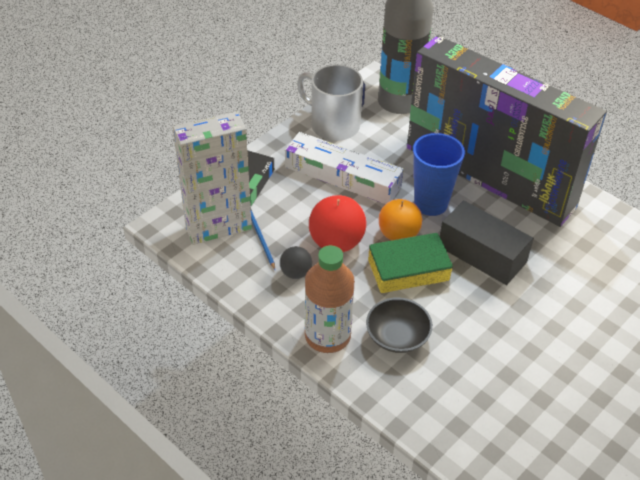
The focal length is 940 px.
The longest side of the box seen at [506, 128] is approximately 0.29 m.
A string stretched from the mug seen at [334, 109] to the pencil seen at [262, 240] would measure 0.26 m.
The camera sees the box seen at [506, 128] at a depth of 1.36 m.
